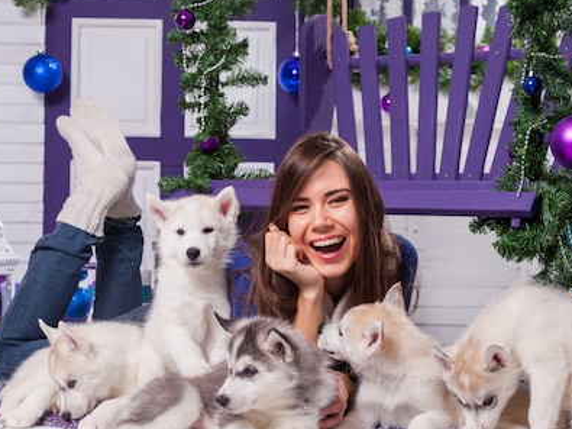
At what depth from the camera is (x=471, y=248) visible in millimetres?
6302

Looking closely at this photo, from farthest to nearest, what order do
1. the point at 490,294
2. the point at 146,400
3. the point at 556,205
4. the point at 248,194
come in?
1. the point at 490,294
2. the point at 248,194
3. the point at 556,205
4. the point at 146,400

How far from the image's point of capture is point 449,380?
2.22 m

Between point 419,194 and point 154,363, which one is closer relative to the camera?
point 154,363

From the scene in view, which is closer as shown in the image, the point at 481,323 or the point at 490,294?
the point at 481,323

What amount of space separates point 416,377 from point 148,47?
4.44m

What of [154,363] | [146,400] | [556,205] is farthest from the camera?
[556,205]

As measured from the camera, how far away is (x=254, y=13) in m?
6.37

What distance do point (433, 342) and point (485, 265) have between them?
394 cm

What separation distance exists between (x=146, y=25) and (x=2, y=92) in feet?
3.34

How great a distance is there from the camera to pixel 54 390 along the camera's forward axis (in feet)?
8.92

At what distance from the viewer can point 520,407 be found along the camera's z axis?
2.42m

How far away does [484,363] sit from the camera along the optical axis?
7.05 feet

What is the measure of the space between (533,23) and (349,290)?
4.56 feet

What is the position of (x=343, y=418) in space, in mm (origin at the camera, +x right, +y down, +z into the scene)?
(140, 491, 2385)

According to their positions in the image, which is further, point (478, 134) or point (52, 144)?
point (52, 144)

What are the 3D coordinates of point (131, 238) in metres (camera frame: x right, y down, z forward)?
(-0.56, 0.09, 3.60)

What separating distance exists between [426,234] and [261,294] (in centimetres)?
370

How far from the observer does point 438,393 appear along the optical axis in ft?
7.69

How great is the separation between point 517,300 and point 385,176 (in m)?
2.13

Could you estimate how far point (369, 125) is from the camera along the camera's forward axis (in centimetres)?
442

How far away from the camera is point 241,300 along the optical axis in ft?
9.41

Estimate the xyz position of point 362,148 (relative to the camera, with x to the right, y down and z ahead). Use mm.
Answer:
(480, -412, 6163)
